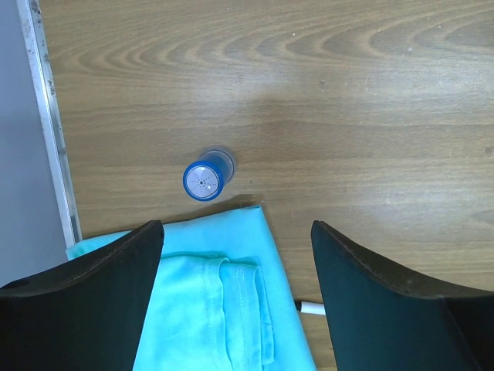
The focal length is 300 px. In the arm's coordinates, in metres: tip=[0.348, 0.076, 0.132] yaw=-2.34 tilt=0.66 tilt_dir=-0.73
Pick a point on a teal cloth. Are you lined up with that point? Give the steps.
Teal cloth: pixel (221, 256)
Spot straight below the gripper: (246, 181)
Gap right in the image ≈ -0.019 m
Gap up in the image ≈ -0.061 m
Image right, in the arm's axes = (cos(yaw), sin(yaw)) = (cos(-2.34), sin(-2.34)) = (-0.696, -0.718)
Image up, in the arm's axes = (-sin(yaw), cos(yaw)) = (0.718, -0.696)
Move = gap right * image right + gap up * image up = -0.019 * (-0.696, -0.718) + (-0.061) * (0.718, -0.696) = (-0.031, 0.056) m
New position = tip + move = (0.348, 0.076) + (-0.031, 0.056) = (0.317, 0.132) m
Length of the move = sqrt((-0.031)^2 + 0.056^2) = 0.064 m
Lined up (within 0.02 m)? 0.064 >= 0.02, so no
